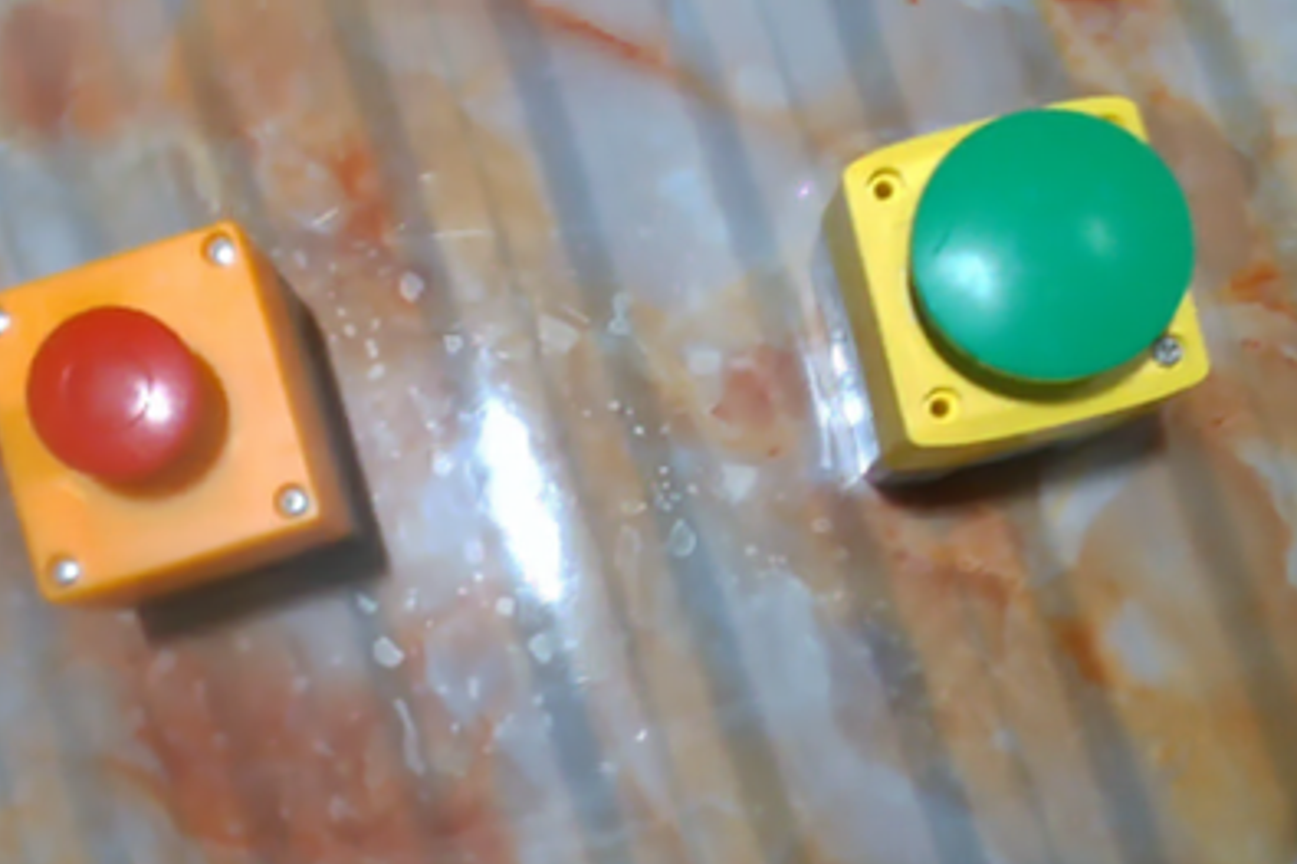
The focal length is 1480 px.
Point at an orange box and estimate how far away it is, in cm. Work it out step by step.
Position in the image: (136, 537)
Edge pixels: (116, 256), (208, 578)
Size in the image = sqrt((208 - 116)**2 + (578 - 256)**2) = 335 px
Actual size ~ 8.2 cm
Depth = focal length * actual size / size in the image = 1480 * 8.2 / 335 = 36.2 cm
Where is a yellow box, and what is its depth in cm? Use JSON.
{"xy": [953, 418], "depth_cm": 34.5}
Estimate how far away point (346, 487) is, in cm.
42.2
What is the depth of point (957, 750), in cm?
40.4
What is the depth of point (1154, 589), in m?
0.40
